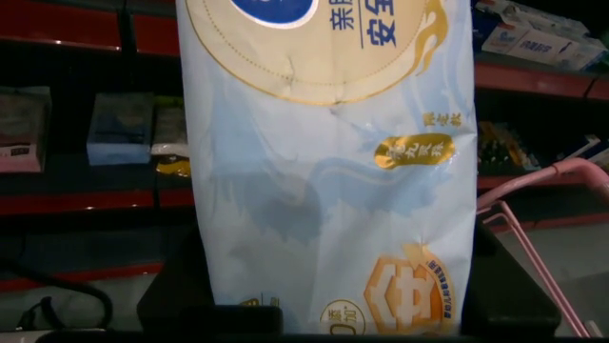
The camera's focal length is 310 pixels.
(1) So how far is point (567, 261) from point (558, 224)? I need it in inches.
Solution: 7.2 inches
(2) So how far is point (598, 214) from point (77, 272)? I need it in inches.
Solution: 92.2 inches
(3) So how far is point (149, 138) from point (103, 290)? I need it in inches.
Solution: 23.7 inches
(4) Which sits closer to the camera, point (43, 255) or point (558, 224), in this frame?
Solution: point (43, 255)
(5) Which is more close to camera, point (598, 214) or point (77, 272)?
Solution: point (77, 272)
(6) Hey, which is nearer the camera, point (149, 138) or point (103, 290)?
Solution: point (149, 138)
